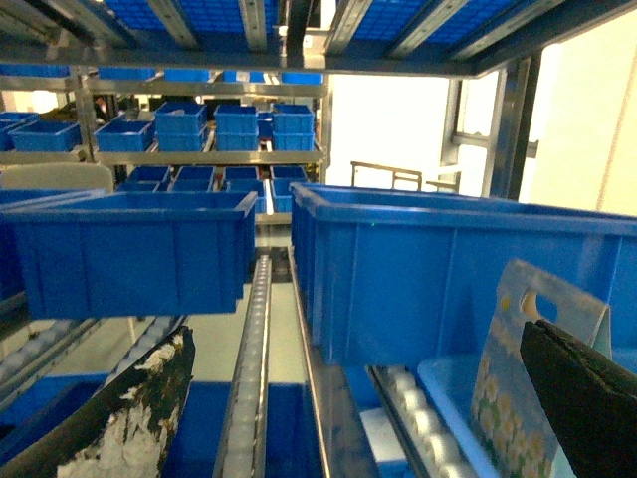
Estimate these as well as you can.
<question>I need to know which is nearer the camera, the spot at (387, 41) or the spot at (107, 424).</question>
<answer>the spot at (107, 424)</answer>
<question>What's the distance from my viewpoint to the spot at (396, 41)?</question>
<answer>858 millimeters</answer>
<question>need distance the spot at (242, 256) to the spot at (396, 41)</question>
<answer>576 millimeters</answer>
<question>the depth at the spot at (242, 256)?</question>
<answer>663 millimeters</answer>
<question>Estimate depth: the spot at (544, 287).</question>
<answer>283 millimeters</answer>
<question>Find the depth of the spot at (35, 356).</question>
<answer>524 millimeters</answer>
